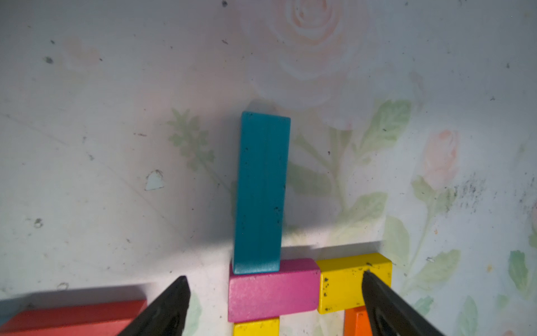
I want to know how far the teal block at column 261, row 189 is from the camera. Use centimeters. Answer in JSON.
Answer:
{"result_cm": 11.2}
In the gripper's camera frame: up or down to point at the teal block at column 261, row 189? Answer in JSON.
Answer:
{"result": "up"}
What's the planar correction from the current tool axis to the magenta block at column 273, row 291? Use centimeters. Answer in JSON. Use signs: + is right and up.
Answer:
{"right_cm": 0.2, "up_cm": -2.9}
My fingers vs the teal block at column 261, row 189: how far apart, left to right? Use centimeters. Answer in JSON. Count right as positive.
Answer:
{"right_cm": -0.6}
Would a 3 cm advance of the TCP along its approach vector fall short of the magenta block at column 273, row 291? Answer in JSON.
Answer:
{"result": false}
